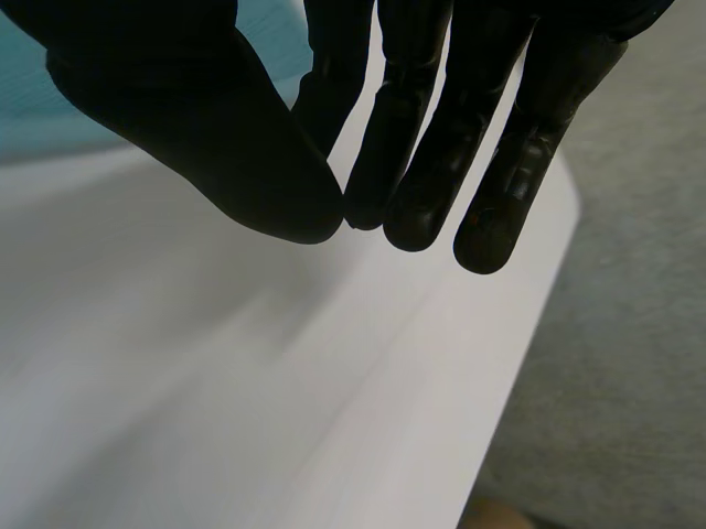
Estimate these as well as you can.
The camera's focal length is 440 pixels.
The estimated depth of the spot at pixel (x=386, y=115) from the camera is 14.0 cm.
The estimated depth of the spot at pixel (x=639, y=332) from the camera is 71.7 cm.
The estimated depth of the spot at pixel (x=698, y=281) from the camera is 62.6 cm.
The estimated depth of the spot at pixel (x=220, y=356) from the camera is 20.4 cm.
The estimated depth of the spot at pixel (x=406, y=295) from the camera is 30.9 cm.
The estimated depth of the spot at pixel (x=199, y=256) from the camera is 20.8 cm.
